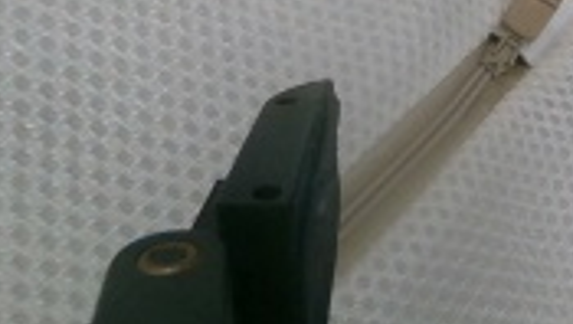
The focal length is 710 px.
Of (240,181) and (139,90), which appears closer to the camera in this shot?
(240,181)

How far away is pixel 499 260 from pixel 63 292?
9.6cm

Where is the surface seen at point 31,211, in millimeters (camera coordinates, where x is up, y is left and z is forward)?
(-8, 42, 129)

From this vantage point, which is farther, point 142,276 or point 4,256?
point 4,256

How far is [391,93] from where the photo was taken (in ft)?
0.540

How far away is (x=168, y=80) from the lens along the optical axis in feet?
0.469

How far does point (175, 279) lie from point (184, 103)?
0.081 meters

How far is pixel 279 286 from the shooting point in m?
0.073

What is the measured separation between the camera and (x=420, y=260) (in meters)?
0.160

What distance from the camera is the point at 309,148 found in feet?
0.267

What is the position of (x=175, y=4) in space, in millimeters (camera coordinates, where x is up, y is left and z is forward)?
(32, 22, 146)

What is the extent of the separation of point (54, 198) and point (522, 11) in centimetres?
12.5

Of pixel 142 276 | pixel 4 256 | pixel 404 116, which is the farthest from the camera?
pixel 404 116

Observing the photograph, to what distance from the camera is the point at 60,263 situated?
0.424 ft

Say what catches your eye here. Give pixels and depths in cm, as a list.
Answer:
- zipper (437, 122): 16.8 cm
- slider (505, 50): 18.0 cm

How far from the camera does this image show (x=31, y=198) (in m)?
0.129

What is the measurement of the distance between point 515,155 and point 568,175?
0.059 ft

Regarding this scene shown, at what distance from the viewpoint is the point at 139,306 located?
0.064 metres
